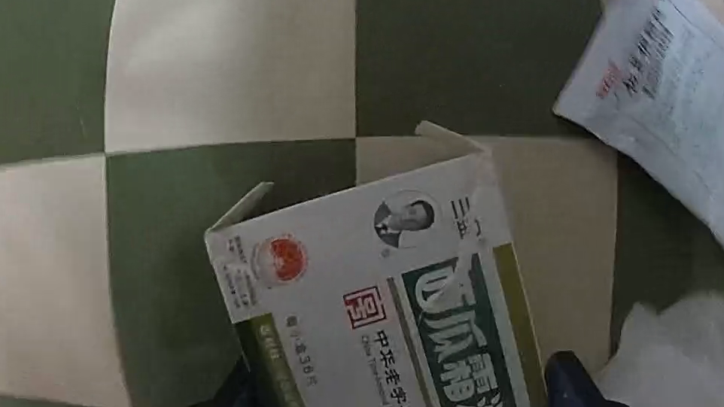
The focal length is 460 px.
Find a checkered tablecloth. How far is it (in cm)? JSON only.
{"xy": [50, 38], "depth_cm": 10.4}
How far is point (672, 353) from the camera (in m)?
0.139
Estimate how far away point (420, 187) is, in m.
0.096
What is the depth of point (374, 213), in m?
0.096
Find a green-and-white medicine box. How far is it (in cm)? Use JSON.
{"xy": [387, 362], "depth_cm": 9.7}
